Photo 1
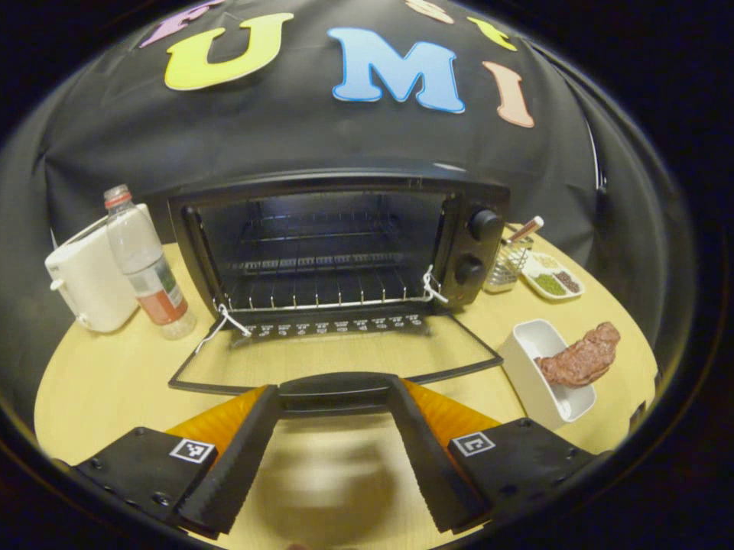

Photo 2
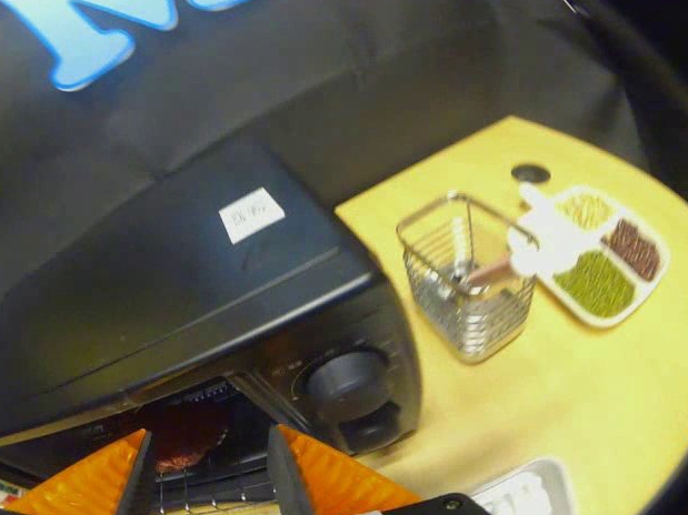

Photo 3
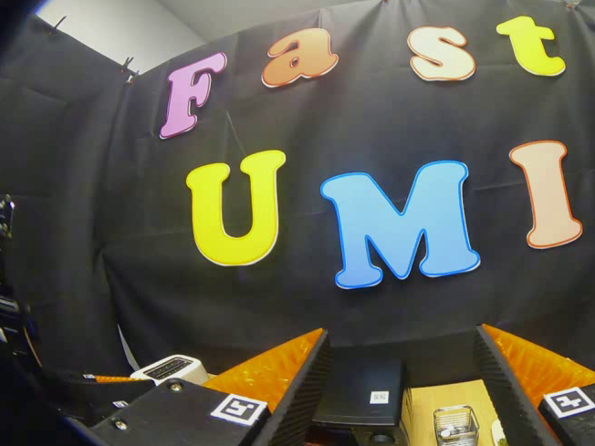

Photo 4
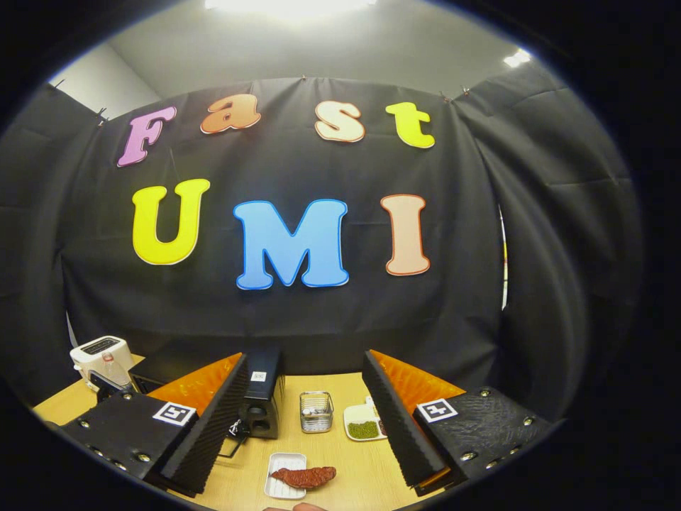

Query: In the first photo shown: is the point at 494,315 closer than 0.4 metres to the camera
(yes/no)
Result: Yes
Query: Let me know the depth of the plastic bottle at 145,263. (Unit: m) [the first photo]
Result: 0.178 metres
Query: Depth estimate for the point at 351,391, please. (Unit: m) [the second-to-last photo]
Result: 0.415 metres
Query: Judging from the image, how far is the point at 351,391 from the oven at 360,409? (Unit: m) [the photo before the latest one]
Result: 0.061 metres
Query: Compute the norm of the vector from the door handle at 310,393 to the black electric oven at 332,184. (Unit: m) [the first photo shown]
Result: 0.173 metres
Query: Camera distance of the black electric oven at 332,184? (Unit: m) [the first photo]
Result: 0.182 metres
